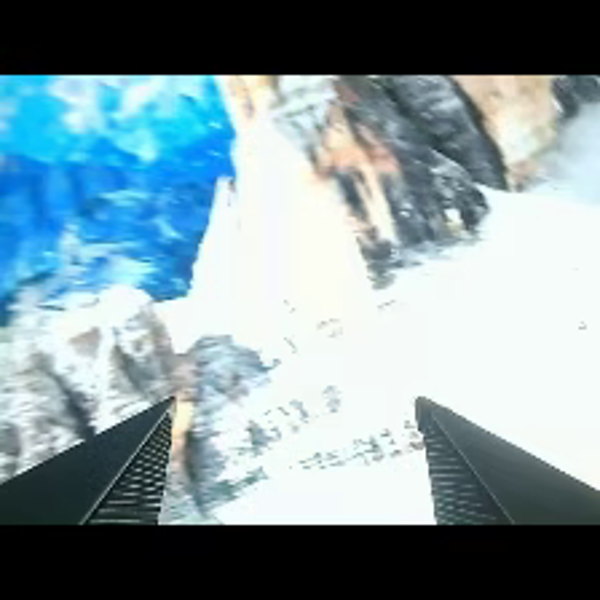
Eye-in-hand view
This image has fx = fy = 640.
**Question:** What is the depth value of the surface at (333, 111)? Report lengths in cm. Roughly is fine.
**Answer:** The surface at (333, 111) sits about 56 cm away.

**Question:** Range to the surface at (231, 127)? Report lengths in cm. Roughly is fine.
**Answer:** It's roughly 58 cm from the lens.

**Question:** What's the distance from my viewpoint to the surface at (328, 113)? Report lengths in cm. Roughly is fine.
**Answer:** 56 cm, roughly.

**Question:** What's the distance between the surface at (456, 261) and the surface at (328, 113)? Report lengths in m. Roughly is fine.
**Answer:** Best guess: 0.17 m.

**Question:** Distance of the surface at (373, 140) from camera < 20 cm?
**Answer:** No

